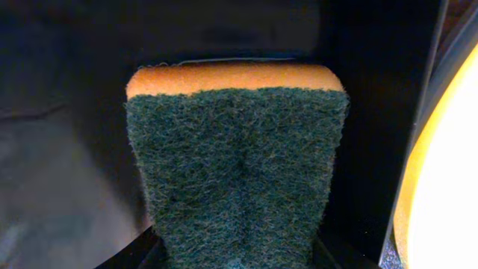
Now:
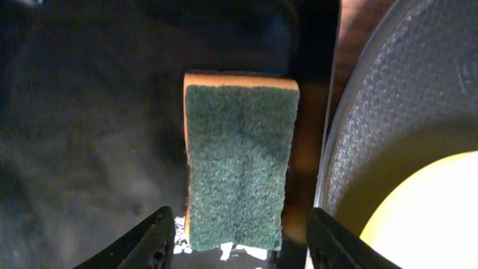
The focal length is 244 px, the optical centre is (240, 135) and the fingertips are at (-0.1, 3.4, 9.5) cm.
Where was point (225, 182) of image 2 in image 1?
[221, 245]
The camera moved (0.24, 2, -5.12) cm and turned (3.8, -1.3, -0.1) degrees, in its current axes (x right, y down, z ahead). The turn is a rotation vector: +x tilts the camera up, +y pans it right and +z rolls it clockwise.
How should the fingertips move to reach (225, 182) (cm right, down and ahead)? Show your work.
Match in image 1: (221, 245)
Lens distortion: small
Without the rotation = (221, 245) rotated by (-3.8, 1.3, 0.1) degrees = (226, 265)
Shift in y = 265 - 182 = 83 px
Pixels from centre = 265 - 135 = 130 px
Depth = (focal length * move down - pixels from centre * move ahead) / shift = (244 * 2 - 130 * (-5.12)) / 83 = (488 - (-665.6)) / 83 = 1153.6 / 83 = 13.9 cm
Right of the camera = (x - centre x) * depth / focal length = (225 - 240) * 13.9 / 244 = -0.9 cm
Down from the camera = (y - centre y) * depth / focal length = (182 - 135) * 13.9 / 244 = 2.7 cm
From the fingertips = (right, down, depth) - fingertips = (-0.9, 2.7, 13.9) - (-0.1, 3.4, 9.5) = (-0.8, -0.7, 4.4) cm
If I closed now, would that point be between the fingertips? no
